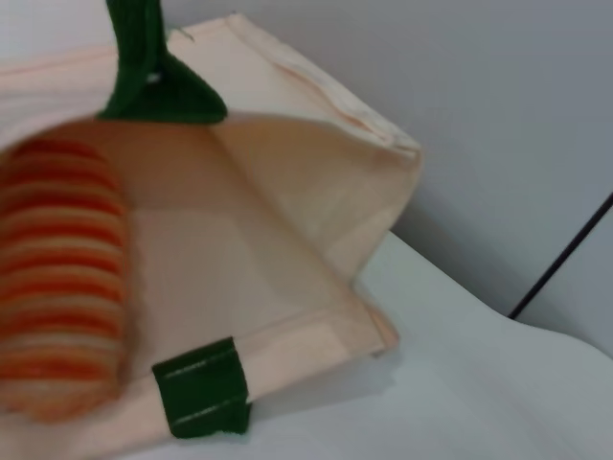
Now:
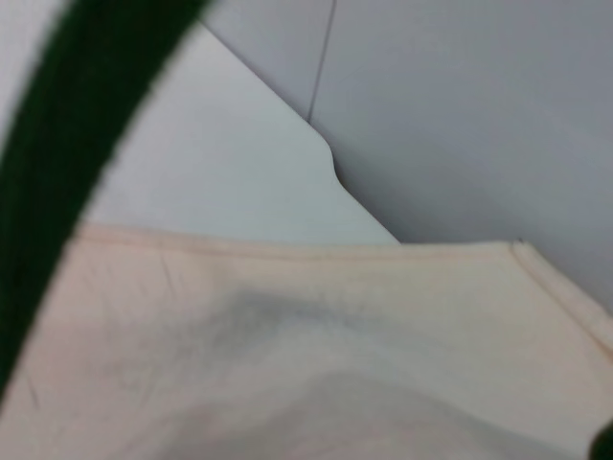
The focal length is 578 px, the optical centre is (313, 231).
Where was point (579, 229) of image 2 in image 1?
[352, 46]
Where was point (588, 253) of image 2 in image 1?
[363, 68]
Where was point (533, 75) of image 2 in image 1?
out of view
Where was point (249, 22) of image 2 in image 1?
out of view
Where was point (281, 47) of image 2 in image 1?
out of view
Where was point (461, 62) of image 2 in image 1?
out of view
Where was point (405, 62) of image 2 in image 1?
out of view
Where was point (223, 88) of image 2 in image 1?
out of view
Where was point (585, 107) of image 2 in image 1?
out of view
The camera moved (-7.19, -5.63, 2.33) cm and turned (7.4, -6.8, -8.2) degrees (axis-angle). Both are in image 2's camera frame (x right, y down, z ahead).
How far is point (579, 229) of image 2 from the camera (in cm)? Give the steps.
Same point in image 1: (352, 46)
Lens distortion: small
Corrected for the turn = (352, 46) rotated by (-7.4, 6.8, 8.2) degrees = (440, 135)
Disparity in x = 440 - 579 = -139 px
Pixels from centre = 440 - 313 = 127 px
Depth = (focal length × move right - pixels from centre × move ahead) / disparity = (578 × (-7.19) - 127 × 2.33) / (-139) = (-4155.82 - 295.91) / (-139) = -4451.73 / (-139) = 32.0 cm
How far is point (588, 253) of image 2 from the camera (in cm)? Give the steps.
Same point in image 1: (363, 68)
Lens distortion: small
Corrected for the turn = (363, 68) rotated by (-7.4, 6.8, 8.2) degrees = (448, 157)
Disparity in x = 448 - 588 = -140 px
Pixels from centre = 448 - 313 = 135 px
Depth = (focal length × move right - pixels from centre × move ahead) / disparity = (578 × (-7.19) - 135 × 2.33) / (-140) = (-4155.82 - 314.55) / (-140) = -4470.37 / (-140) = 31.9 cm
